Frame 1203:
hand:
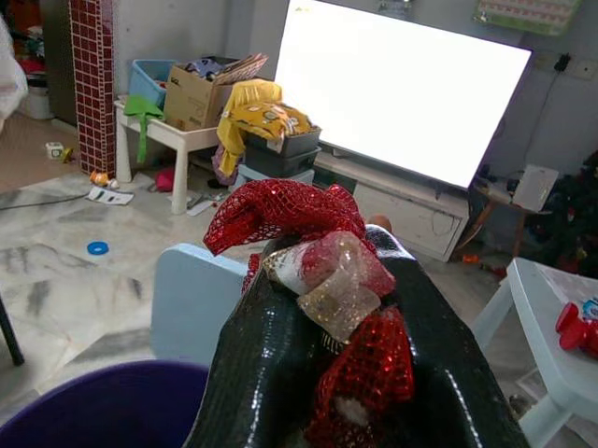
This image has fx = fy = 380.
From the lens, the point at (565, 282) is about 100.4 centimeters away.
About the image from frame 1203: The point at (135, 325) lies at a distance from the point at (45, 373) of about 24.9 centimeters.
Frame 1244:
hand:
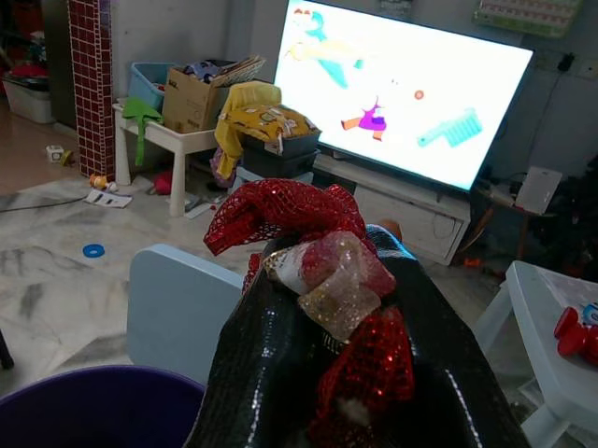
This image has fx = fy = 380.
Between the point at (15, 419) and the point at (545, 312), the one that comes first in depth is the point at (15, 419).
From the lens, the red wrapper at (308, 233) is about 7.1 centimeters away.
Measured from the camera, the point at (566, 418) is 64.4 centimeters away.
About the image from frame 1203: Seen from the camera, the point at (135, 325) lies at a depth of 115.9 centimeters.
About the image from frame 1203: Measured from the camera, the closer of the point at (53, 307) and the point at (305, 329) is the point at (305, 329).
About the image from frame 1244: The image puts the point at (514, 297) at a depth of 94.4 centimeters.
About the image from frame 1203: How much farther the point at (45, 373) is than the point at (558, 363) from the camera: 24.8 centimeters.
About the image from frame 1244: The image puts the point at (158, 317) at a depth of 50.5 centimeters.
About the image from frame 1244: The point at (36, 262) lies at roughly 132.8 centimeters from the camera.
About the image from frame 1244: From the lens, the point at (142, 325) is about 52.0 centimeters away.
